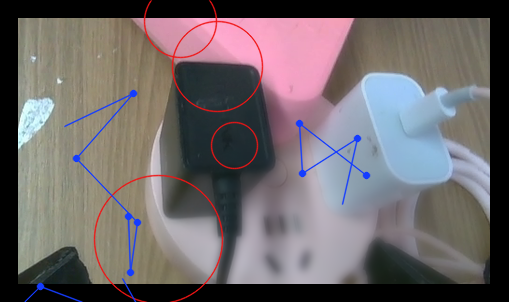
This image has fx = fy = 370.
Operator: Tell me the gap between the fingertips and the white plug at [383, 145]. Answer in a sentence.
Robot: The white plug at [383, 145] is located 6.6 centimeters from the end effector's fingertips.
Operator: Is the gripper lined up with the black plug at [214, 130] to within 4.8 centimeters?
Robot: yep
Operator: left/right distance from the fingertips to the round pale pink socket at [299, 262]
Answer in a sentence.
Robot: I need to move sideways to line up with the round pale pink socket at [299, 262], and the move is 2.8 centimeters right.
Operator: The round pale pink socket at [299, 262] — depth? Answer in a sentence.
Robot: The estimated depth of the round pale pink socket at [299, 262] from the camera is 14.2 centimeters.
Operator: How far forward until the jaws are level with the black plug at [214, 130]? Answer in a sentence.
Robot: In the pointing direction, the distance still to close between the jaws and the black plug at [214, 130] is 1.9 centimeters.
